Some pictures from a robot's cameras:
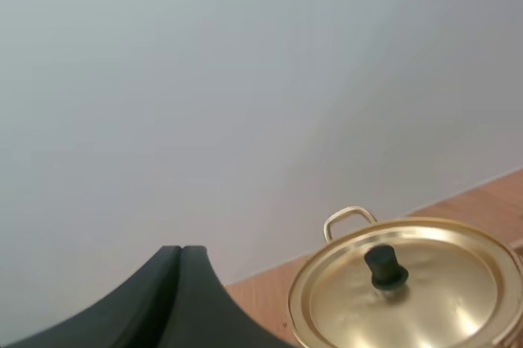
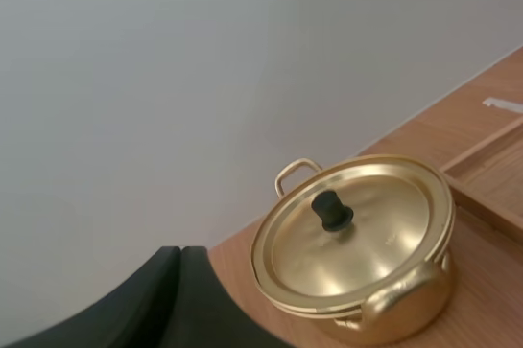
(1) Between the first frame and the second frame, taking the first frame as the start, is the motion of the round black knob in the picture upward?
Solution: Yes
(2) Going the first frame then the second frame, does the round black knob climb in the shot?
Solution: Yes
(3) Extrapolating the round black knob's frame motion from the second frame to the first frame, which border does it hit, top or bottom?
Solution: Bottom
